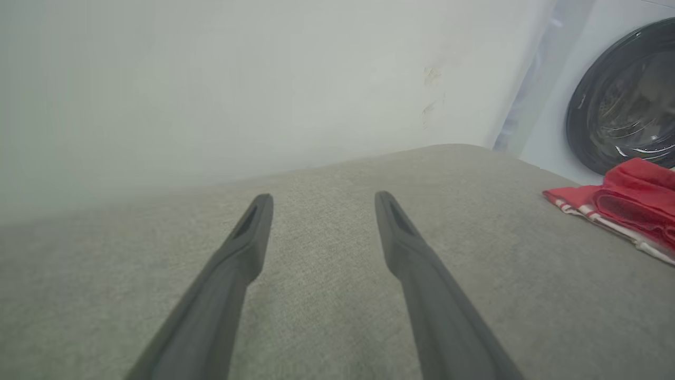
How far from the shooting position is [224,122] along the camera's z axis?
40.1 cm

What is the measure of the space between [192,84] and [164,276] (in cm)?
29.2

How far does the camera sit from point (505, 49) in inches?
23.58

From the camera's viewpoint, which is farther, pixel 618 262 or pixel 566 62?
pixel 566 62

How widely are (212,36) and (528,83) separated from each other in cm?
76.3

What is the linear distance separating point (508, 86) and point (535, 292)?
2.152 feet

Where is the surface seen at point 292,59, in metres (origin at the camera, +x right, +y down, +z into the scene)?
(-0.066, -0.187, 0.402)

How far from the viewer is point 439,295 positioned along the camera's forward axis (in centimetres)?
6.2

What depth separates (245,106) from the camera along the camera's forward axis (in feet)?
1.33

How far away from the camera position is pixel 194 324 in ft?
0.18

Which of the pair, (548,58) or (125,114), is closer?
(125,114)

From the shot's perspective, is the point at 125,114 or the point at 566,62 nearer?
the point at 125,114

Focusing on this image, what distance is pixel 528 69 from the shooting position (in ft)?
2.20

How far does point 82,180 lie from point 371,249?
38.3 cm

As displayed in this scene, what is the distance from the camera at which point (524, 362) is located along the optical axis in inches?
5.25

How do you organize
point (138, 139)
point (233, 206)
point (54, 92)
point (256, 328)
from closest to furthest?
1. point (256, 328)
2. point (233, 206)
3. point (54, 92)
4. point (138, 139)

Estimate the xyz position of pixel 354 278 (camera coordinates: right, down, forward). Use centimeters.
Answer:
(1.2, 6.5, 17.1)

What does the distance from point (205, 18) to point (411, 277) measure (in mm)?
394

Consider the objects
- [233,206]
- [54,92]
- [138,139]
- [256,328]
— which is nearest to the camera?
[256,328]

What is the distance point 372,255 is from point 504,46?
0.65 m

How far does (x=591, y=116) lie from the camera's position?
27.63 inches

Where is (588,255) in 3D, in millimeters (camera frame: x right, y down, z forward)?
(232, 70, 228)

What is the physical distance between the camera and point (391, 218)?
86mm
